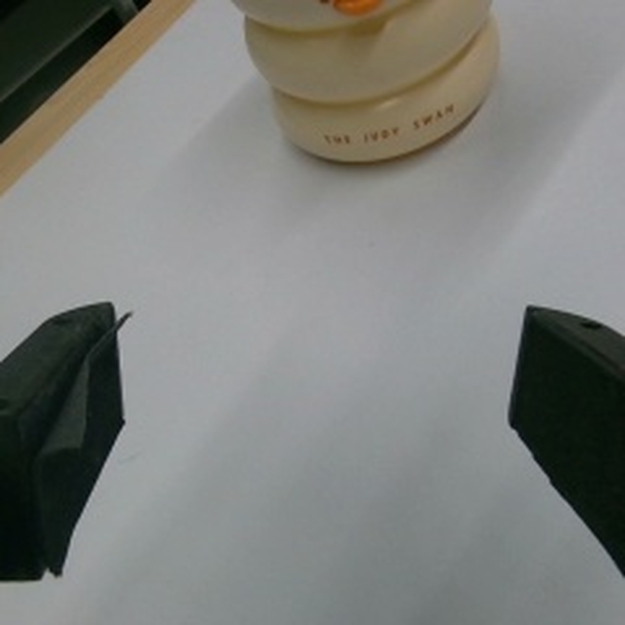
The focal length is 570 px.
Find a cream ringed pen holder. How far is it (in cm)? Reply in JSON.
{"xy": [376, 69], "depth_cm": 20.7}
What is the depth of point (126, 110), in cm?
35.8
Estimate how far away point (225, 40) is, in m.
0.362
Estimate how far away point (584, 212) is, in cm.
20.3
